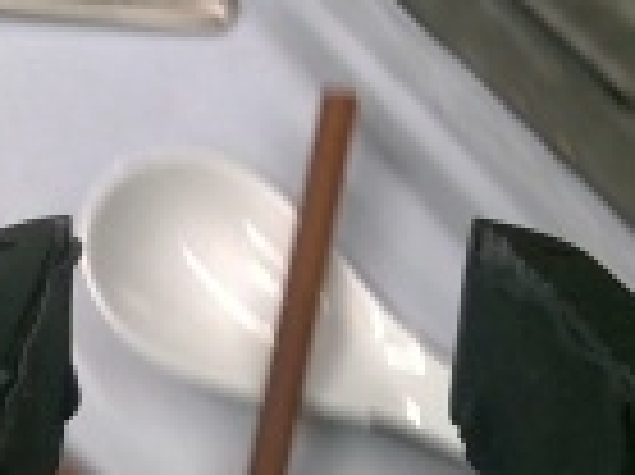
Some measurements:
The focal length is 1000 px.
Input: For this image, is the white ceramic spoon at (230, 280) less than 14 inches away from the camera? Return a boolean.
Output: True
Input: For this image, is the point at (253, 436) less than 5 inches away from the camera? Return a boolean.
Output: False
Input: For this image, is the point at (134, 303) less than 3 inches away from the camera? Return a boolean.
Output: False
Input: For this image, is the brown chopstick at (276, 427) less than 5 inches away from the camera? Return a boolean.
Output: False
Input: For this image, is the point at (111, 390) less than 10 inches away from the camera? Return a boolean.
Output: True
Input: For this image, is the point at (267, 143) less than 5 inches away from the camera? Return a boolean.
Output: False
